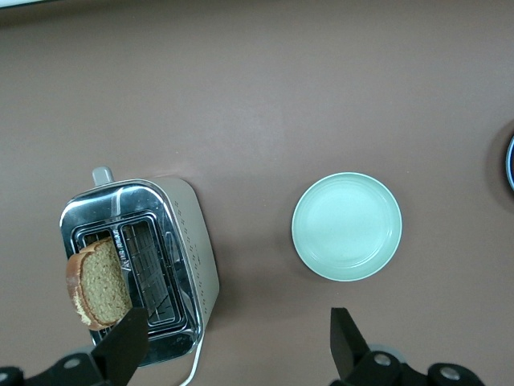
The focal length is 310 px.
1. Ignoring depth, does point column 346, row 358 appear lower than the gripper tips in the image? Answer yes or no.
Yes.
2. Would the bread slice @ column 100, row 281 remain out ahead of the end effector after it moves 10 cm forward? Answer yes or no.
Yes
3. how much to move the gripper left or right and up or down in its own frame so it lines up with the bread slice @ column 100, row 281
You'd move 19 cm to the left and 6 cm down.
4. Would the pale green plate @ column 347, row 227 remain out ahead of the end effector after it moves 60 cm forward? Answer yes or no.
No
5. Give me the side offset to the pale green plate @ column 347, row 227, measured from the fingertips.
That's 17 cm to the right.
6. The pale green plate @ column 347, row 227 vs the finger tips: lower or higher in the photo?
In the photo, the pale green plate @ column 347, row 227 appears higher than the finger tips.
